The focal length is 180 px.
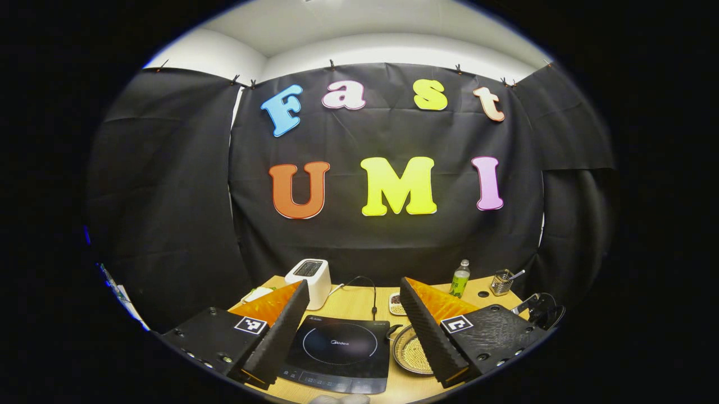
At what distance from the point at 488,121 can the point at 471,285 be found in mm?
916

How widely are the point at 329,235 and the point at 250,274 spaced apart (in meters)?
0.614

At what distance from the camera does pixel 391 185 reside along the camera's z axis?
0.759 metres

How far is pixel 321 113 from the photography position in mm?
743

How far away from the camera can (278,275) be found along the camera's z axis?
84.5cm

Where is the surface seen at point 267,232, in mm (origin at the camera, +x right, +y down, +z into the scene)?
(-461, 151, 817)

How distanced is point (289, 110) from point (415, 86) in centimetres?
66.2

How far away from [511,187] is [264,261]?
1.396 meters

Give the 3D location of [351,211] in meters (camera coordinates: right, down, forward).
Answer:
(-0.028, 0.027, 0.782)

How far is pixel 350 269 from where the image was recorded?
2.600 ft

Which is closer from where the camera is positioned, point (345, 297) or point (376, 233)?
point (345, 297)

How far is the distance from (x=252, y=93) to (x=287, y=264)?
1.177 metres

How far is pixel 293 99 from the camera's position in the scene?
2.441 ft

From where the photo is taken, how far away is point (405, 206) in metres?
0.765

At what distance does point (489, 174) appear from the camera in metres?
0.687

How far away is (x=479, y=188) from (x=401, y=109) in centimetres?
55.8

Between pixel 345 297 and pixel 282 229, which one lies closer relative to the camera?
pixel 345 297

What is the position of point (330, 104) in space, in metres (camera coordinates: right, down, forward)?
(-0.137, -0.561, 0.734)

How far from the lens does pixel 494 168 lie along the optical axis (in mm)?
680

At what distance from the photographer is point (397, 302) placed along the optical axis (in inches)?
22.26
